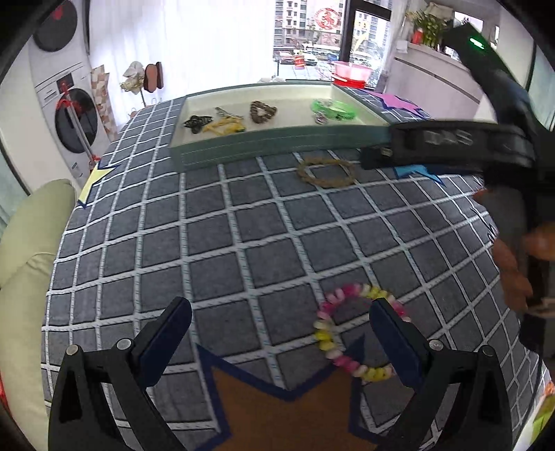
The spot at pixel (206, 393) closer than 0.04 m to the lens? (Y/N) N
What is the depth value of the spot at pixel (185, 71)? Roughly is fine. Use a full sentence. Looking through the camera, the spot at pixel (185, 71) is about 1.23 m away.
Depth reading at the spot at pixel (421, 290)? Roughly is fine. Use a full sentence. The spot at pixel (421, 290) appears at a camera distance of 0.14 m.
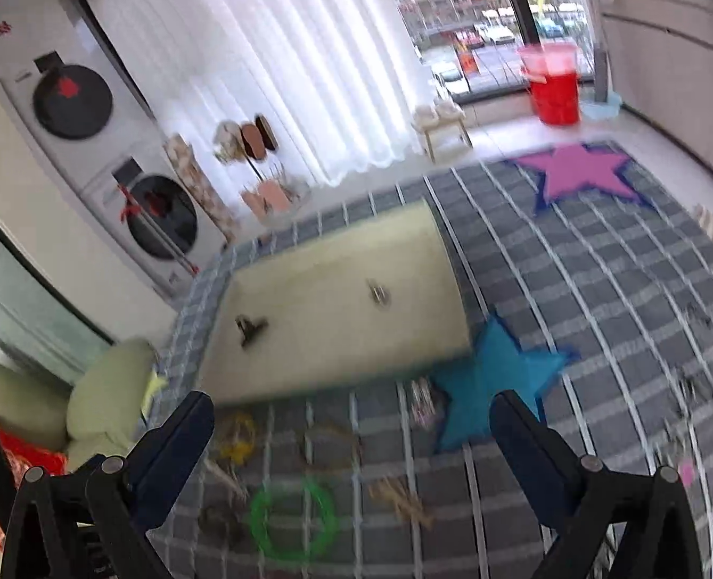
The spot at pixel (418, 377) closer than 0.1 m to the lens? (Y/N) N
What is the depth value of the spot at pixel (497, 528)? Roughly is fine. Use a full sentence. Looking through the camera, the spot at pixel (497, 528) is about 0.15 m away.
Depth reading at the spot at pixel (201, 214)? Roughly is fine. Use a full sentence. The spot at pixel (201, 214) appears at a camera distance of 1.79 m.
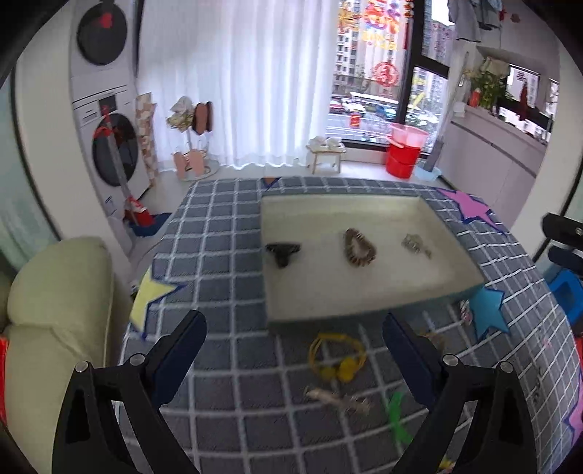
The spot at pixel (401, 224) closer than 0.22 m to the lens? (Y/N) N
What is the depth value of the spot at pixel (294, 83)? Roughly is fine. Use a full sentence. Looking through the camera, the spot at pixel (294, 83) is about 1.36 m away.
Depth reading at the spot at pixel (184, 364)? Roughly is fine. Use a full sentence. The spot at pixel (184, 364) appears at a camera distance of 0.08 m.
